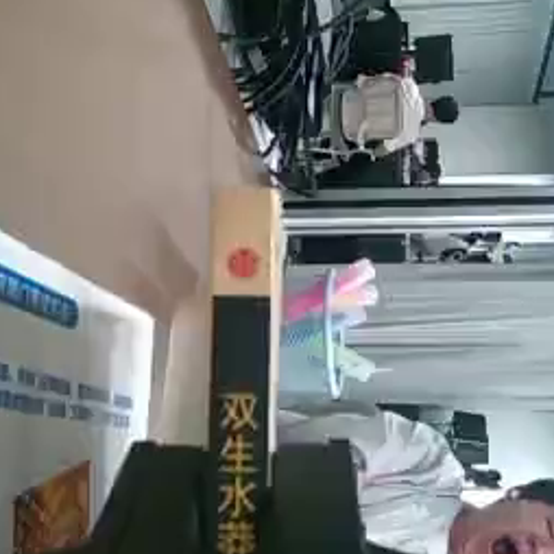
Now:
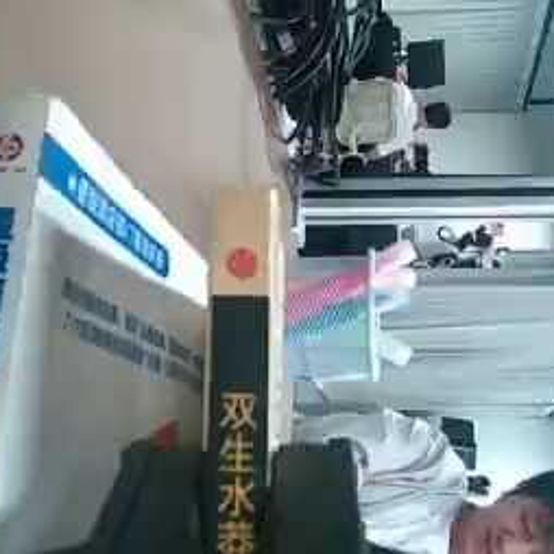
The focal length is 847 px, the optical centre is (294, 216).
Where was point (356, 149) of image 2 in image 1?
[363, 145]
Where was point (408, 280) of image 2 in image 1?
[369, 298]
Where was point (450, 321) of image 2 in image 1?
[460, 316]
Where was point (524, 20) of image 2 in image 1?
[533, 13]
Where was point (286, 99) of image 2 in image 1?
[265, 112]
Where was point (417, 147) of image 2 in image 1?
[426, 141]
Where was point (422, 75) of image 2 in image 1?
[430, 69]
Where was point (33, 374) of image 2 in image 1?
out of view
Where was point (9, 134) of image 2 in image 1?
out of view
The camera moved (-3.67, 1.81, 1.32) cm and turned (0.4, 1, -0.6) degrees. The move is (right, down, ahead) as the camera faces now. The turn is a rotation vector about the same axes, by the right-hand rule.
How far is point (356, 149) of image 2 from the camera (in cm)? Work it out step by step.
In image 1: (363, 145)
Lens distortion: small
With the camera's turn undone = (363, 145) rotated by (-0.4, -1, 0.6) degrees = (349, 152)
Shift in x = 349 - 356 = -7 px, too small to triangulate
Depth ≈ 549.7 cm
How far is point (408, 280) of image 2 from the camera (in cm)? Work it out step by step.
In image 1: (369, 298)
Lens distortion: small
With the camera's turn undone = (369, 298) rotated by (-0.4, -1, 0.6) degrees = (353, 305)
Shift in x = 353 - 408 = -55 px
Pixels from centre = 353 - 294 = 59 px
Depth = (focal length × move right - pixels from centre × move ahead) / shift = (847 × (-3.67) - 59 × 1.32) / (-55) = (-3108.49 - 77.88) / (-55) = -3186.37 / (-55) = 57.9 cm
